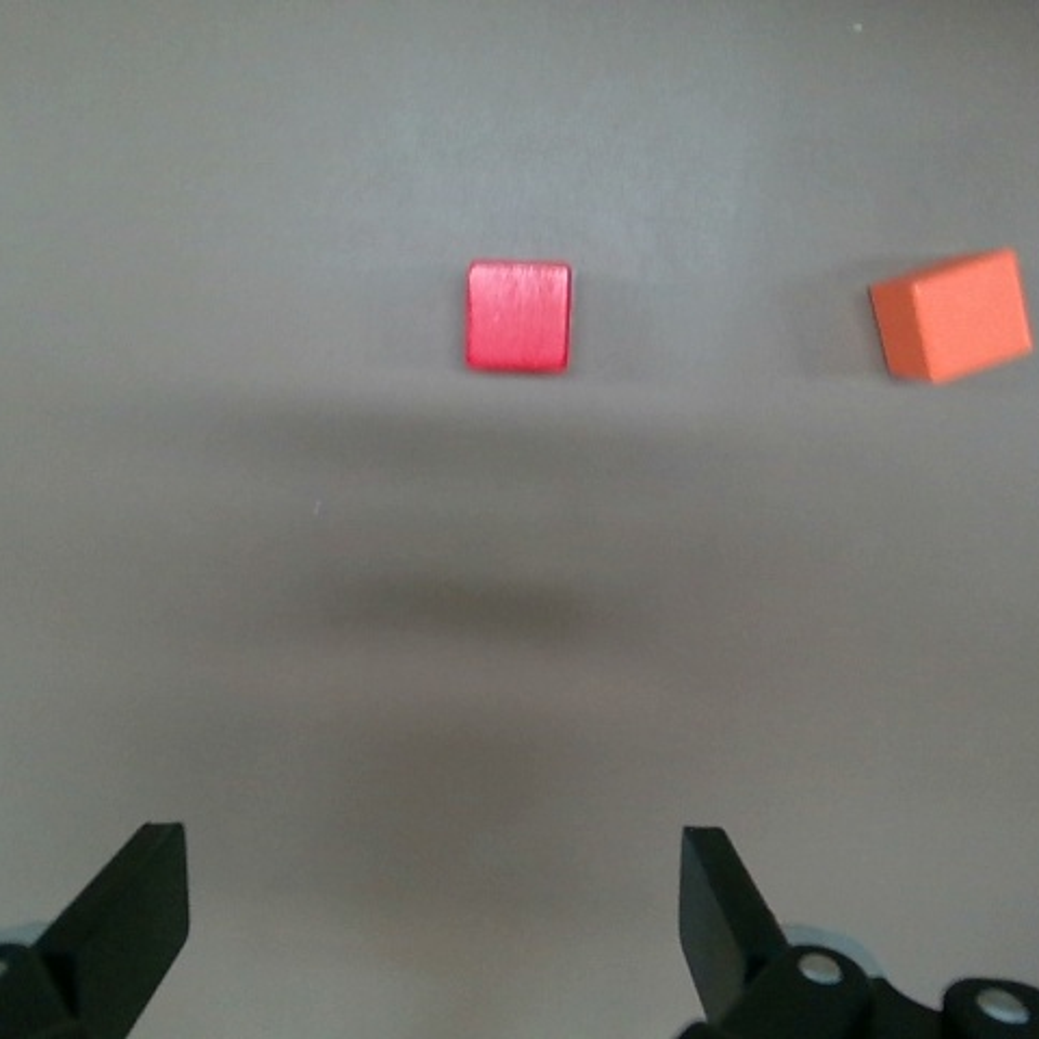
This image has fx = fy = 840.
(1) 70 mm of clearance, enough for the small matte deep red cube? Return JSON.
Solution: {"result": true}
(2) How far away from the viewer does the small matte deep red cube sit (millimetres)? Return JSON.
Solution: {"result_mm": 402}
